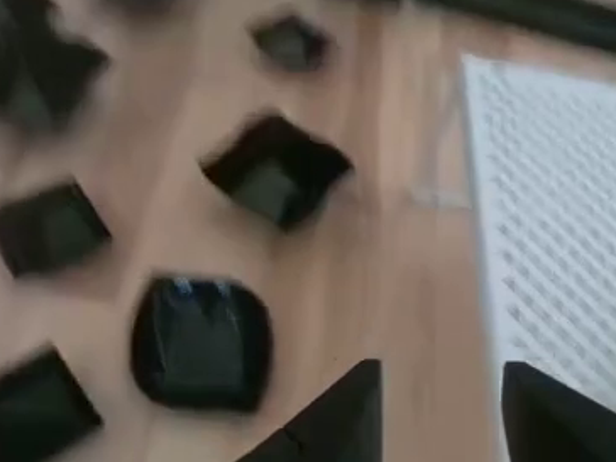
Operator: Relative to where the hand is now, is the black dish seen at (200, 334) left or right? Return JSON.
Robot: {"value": "left"}
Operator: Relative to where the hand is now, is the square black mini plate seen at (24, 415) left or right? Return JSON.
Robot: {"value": "left"}
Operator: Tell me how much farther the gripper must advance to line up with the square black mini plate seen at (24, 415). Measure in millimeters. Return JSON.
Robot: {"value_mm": 168}
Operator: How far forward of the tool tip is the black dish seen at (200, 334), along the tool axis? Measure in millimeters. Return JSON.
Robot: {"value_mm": 216}
